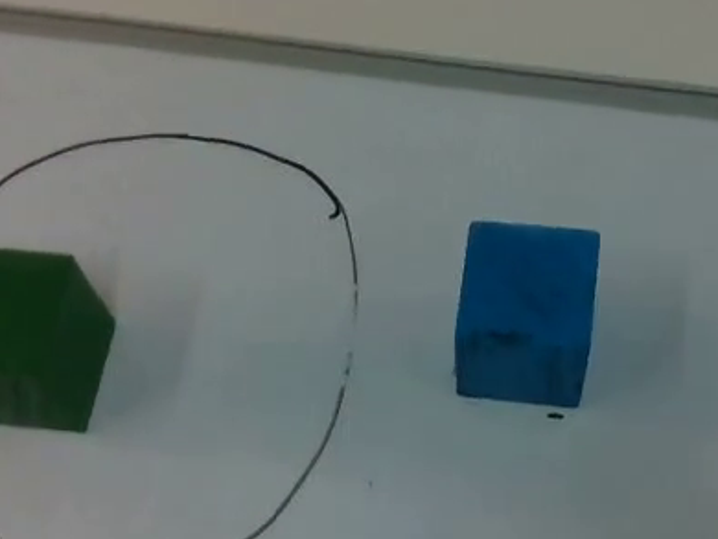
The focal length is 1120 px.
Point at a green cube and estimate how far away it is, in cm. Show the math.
Location: (13, 335)
Edges: (3, 424), (21, 250)
Apparent size = √((21 - 3)² + (424 - 250)²) = 175 px
True size ≈ 6.8 cm
Distance = focal length × true size / apparent size = 1120 × 6.8 / 175 = 43.5 cm
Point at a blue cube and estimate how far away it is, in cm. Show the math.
Location: (529, 276)
Edges: (516, 399), (535, 228)
Apparent size = √((535 - 516)² + (399 - 228)²) = 172 px
True size ≈ 6.6 cm
Distance = focal length × true size / apparent size = 1120 × 6.6 / 172 = 43.0 cm
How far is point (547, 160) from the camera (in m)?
0.487
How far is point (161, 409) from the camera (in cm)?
44.4
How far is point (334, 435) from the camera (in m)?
0.437
